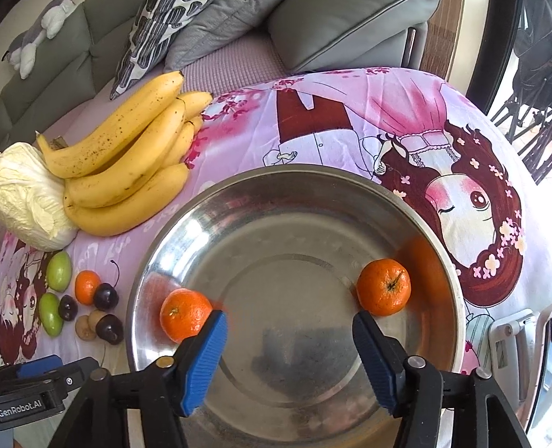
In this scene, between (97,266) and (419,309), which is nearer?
(419,309)

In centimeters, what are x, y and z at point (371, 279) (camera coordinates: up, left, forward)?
(-3.3, -5.7, 13.5)

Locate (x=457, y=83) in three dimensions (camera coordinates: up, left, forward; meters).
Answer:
(0.431, -0.513, 0.476)

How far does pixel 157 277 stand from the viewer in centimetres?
16.8

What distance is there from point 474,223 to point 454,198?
2.8 centimetres

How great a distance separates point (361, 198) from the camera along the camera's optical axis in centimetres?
16.5

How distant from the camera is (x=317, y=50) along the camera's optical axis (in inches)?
11.47

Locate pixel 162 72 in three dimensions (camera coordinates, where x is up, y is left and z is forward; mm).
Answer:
(321, 237, 397)

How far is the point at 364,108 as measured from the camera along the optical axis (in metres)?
0.246

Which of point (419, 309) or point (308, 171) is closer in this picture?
point (419, 309)

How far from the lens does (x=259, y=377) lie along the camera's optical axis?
5.58 inches

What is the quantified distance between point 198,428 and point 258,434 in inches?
1.70

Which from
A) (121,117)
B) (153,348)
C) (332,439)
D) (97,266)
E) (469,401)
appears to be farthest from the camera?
(97,266)

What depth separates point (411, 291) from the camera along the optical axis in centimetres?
14.2

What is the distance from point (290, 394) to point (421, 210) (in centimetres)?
16.8

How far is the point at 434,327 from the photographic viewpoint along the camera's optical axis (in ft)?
0.397

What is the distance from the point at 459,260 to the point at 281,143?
19.6cm

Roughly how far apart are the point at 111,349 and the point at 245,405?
0.453 ft

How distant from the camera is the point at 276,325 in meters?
0.157

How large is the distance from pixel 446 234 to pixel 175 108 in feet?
0.879

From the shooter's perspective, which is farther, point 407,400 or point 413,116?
point 413,116

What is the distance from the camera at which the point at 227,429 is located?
124 mm

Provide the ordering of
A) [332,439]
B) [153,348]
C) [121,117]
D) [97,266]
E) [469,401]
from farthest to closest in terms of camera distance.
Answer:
[97,266] → [121,117] → [153,348] → [332,439] → [469,401]
